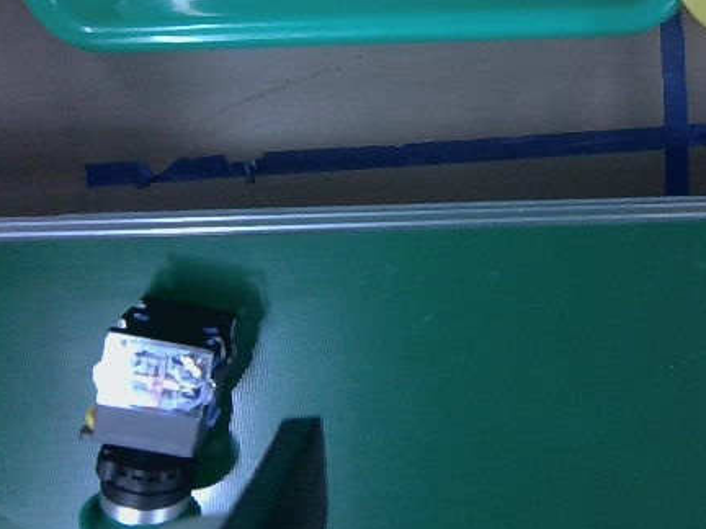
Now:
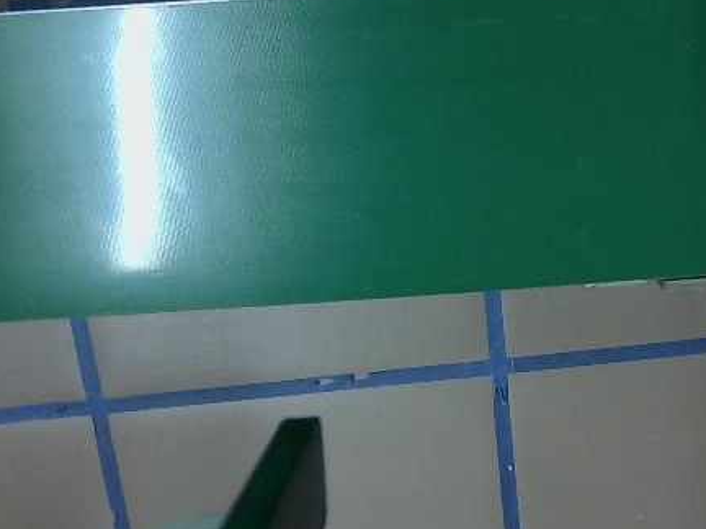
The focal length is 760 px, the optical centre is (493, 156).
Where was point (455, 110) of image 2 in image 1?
[700, 371]
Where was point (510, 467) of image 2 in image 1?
out of view
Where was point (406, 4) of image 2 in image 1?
[650, 237]
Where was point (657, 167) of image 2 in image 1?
out of view
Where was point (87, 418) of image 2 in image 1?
out of view
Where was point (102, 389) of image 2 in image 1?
out of view
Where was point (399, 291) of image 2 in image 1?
out of view
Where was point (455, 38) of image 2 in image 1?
out of view
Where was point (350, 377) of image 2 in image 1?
out of view
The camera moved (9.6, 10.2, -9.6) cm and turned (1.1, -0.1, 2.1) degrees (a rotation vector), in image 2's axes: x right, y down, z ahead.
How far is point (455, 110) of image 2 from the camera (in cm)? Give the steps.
Match in image 1: (700, 371)
Lens distortion: small
With the camera's turn undone = (700, 371) rotated by (-1.1, 0.1, -2.1) degrees = (711, 379)
Parallax in y = 379 - 110 = 269 px
Pixels from centre = 379 - 156 = 223 px
Depth = (focal length * move down - pixels from centre * move ahead) / parallax = (760 * 10.2 - 223 * (-9.6)) / 269 = (7752 - (-2140.8)) / 269 = 9892.8 / 269 = 36.8 cm
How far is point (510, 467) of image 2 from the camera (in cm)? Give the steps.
Match in image 1: out of view, so can't triangulate
Estimated depth ~ 48.1 cm
